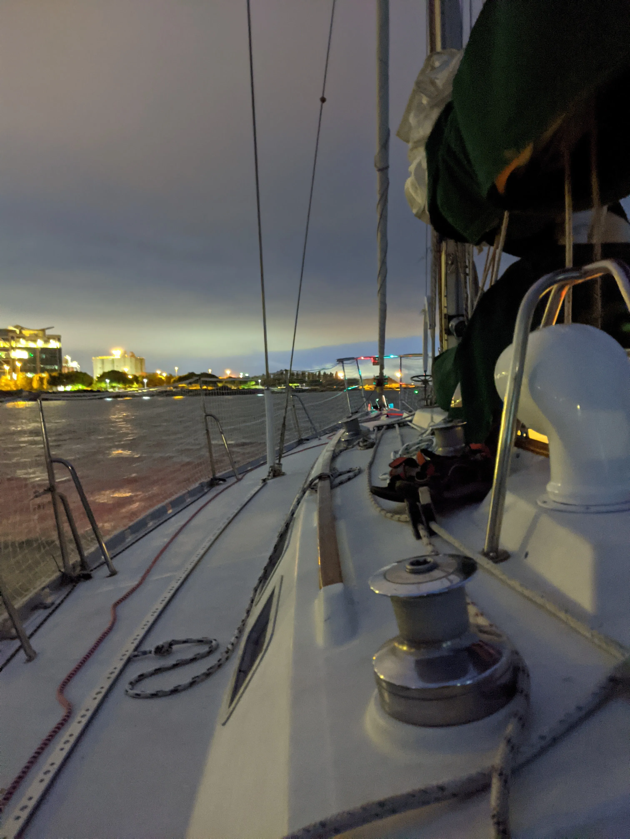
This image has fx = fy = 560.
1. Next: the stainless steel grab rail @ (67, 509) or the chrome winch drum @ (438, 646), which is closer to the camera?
chrome winch drum
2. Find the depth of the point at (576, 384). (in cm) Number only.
86.2
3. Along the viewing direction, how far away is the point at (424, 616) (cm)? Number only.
65.0
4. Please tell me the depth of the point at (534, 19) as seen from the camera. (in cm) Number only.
87.3
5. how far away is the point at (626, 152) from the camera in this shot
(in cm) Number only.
111.2
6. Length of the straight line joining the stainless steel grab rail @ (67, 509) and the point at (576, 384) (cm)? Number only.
169.5
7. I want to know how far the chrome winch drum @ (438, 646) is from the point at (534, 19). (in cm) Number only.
94.1
